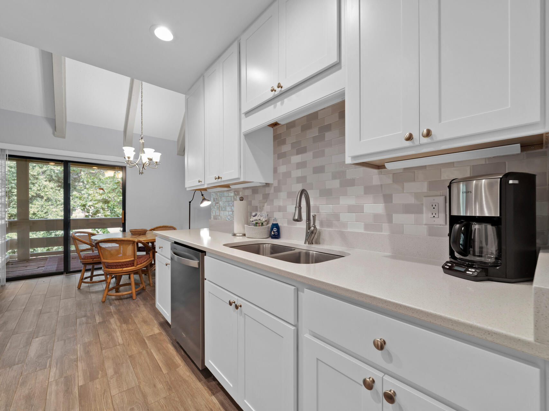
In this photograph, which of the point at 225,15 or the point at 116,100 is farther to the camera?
the point at 116,100

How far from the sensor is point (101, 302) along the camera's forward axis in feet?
9.87

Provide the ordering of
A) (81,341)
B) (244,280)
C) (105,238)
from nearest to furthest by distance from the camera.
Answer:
1. (244,280)
2. (81,341)
3. (105,238)

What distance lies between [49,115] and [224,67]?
412 cm

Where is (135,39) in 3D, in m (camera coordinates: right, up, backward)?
(-1.03, 1.23, -1.81)

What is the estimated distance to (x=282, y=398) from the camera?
1.03 metres

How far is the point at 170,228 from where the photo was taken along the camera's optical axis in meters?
4.46

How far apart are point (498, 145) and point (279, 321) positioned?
1053 mm

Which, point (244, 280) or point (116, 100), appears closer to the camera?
point (244, 280)

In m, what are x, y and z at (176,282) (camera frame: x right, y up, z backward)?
(-0.79, -0.63, -1.97)

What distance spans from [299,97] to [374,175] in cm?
61

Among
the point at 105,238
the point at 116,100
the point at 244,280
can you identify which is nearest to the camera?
the point at 244,280

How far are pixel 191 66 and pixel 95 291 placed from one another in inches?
130

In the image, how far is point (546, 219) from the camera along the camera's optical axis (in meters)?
0.89

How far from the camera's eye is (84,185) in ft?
14.9

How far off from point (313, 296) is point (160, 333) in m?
2.02

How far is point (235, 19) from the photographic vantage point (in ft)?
5.37

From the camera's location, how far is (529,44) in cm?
67

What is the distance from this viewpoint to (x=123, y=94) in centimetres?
435

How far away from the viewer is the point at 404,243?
125 centimetres

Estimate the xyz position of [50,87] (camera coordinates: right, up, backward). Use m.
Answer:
(-3.54, 1.87, -3.86)

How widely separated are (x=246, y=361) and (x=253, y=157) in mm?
1344
